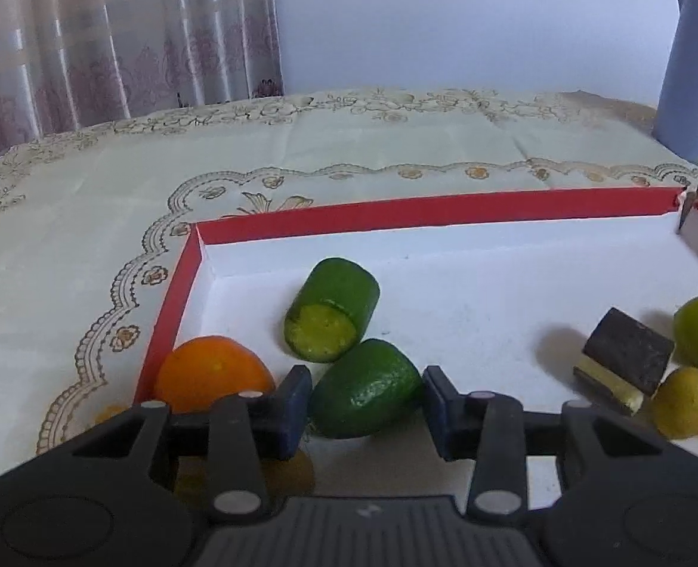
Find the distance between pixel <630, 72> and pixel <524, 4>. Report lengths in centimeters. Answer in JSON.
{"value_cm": 30.2}
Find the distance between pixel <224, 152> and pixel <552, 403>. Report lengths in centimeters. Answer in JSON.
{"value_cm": 34.0}
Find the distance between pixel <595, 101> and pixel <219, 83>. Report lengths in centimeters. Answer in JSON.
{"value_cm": 91.0}
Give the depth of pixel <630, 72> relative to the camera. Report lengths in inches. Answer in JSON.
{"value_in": 31.9}
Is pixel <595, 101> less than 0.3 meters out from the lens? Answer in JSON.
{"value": false}
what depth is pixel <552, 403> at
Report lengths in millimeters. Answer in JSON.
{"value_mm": 161}
